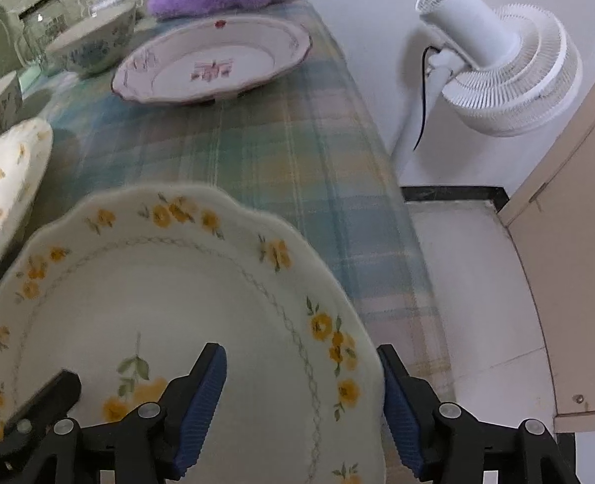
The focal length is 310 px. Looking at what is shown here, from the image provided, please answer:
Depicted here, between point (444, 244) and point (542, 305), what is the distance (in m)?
0.453

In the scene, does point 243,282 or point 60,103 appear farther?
point 60,103

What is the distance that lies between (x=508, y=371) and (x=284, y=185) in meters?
1.022

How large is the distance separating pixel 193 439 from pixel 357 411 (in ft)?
0.183

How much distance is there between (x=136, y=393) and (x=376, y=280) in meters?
0.129

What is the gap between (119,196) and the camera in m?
0.134

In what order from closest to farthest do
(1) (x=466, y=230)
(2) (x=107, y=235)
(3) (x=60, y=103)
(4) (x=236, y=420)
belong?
(4) (x=236, y=420), (2) (x=107, y=235), (3) (x=60, y=103), (1) (x=466, y=230)

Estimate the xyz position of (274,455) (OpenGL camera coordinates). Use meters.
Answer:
(-0.010, -0.086, -0.101)

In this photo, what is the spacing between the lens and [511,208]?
0.966 meters

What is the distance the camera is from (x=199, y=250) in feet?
0.449

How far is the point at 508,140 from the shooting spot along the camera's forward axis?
755 mm

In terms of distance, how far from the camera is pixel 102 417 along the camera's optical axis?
4.11 inches

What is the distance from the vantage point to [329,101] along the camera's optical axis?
22.1 cm

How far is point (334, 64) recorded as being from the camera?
0.832ft

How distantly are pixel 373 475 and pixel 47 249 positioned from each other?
0.184m

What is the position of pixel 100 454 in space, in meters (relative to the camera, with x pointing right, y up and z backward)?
(-0.055, -0.056, -0.055)

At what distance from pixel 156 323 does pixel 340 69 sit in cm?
25.5

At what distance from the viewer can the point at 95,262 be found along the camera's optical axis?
0.445 feet

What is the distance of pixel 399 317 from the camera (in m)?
0.141

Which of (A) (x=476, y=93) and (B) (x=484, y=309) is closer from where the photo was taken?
(A) (x=476, y=93)

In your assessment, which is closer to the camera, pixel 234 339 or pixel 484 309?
pixel 234 339

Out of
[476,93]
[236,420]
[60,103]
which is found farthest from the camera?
[476,93]

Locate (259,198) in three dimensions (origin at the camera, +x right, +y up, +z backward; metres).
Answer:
(-0.022, 0.025, -0.174)
